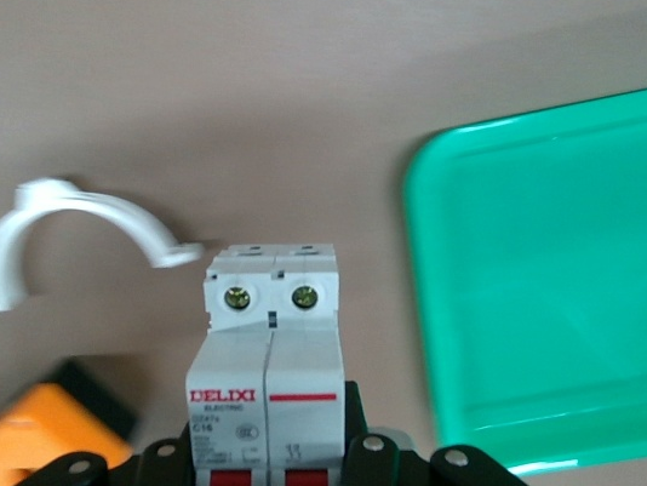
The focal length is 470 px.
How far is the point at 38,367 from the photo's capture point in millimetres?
338

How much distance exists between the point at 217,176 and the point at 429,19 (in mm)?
157

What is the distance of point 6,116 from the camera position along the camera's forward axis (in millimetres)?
277

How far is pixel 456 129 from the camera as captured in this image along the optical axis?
0.269 meters

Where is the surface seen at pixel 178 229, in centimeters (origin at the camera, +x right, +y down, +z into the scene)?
(-9.5, -0.9, 30.7)

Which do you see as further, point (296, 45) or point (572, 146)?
point (572, 146)

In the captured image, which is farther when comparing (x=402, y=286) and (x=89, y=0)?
(x=402, y=286)

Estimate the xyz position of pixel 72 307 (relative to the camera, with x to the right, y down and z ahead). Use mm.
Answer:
(-176, 45, 322)

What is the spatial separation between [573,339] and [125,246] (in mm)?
325

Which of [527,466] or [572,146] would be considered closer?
[572,146]

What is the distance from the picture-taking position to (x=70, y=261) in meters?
0.311

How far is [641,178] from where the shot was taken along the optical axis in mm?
307

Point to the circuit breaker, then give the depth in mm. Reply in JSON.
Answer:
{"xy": [273, 354], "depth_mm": 120}

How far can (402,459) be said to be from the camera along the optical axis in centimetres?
11.8

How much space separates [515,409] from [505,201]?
0.550ft

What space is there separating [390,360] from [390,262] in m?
0.079

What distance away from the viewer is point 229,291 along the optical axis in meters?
0.131

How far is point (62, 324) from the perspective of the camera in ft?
1.071
